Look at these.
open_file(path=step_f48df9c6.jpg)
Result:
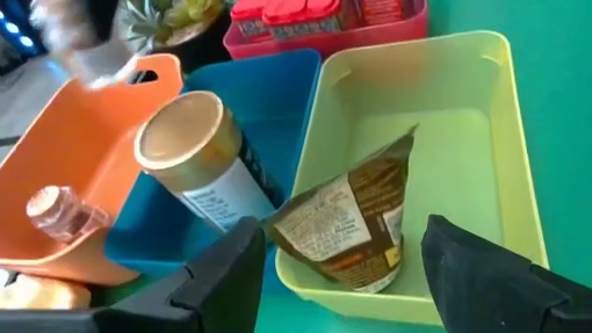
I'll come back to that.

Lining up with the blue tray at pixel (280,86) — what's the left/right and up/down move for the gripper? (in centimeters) left: 3.7 cm, up: 1.0 cm
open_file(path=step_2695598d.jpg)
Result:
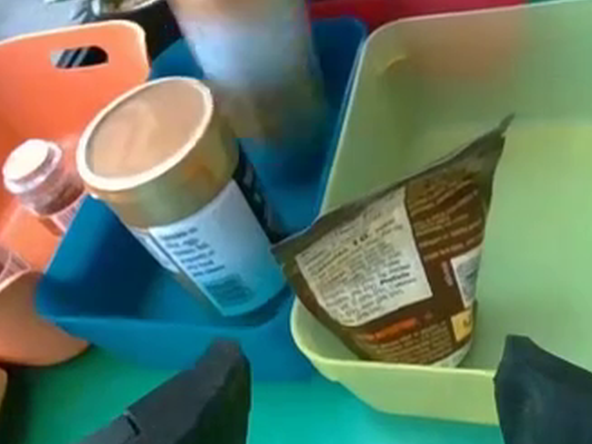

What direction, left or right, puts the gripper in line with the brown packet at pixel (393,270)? right
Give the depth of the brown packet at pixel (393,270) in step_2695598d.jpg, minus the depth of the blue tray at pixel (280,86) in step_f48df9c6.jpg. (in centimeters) -13.0 cm
